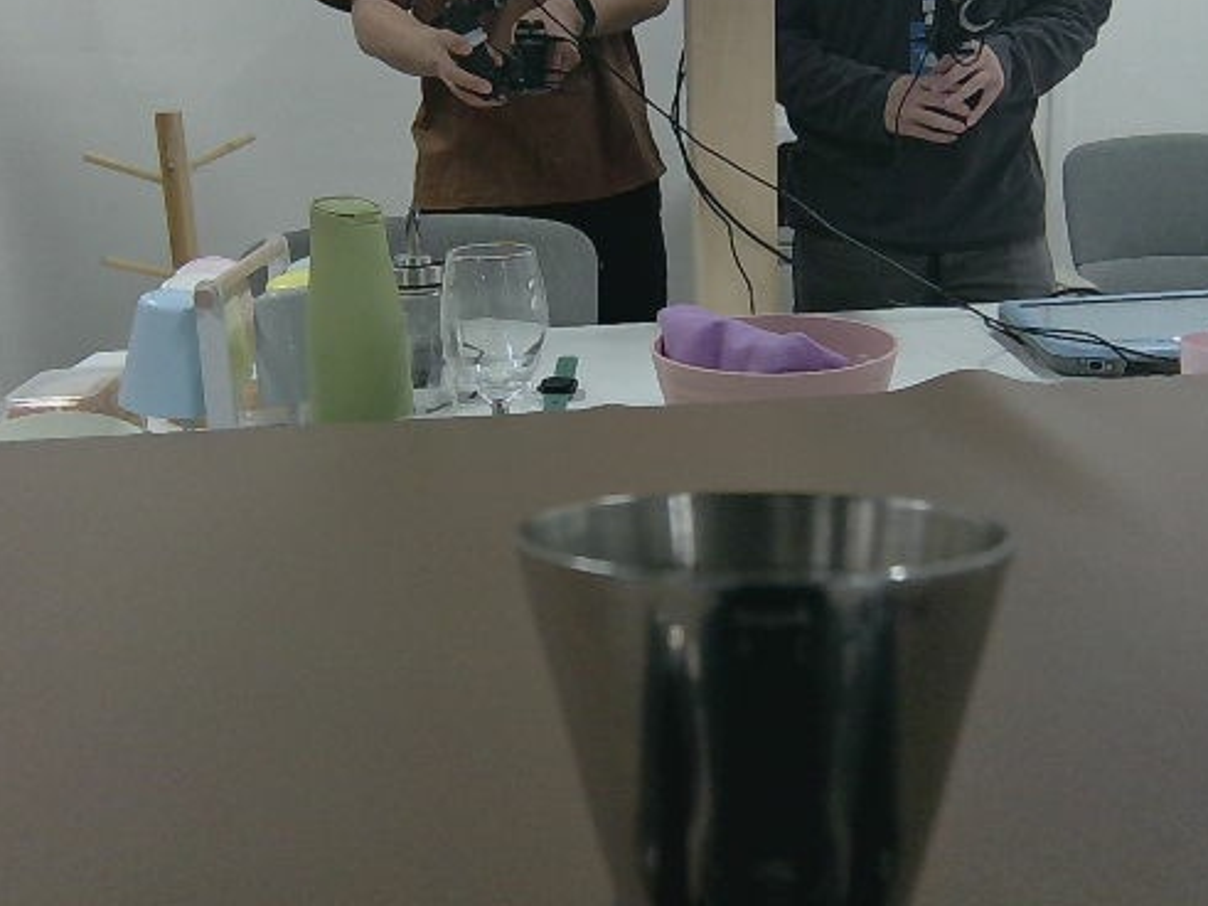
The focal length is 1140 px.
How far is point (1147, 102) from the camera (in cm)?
269.0
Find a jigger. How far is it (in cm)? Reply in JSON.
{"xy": [761, 658], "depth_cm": 20.4}
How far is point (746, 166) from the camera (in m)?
1.304
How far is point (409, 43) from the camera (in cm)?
162.7
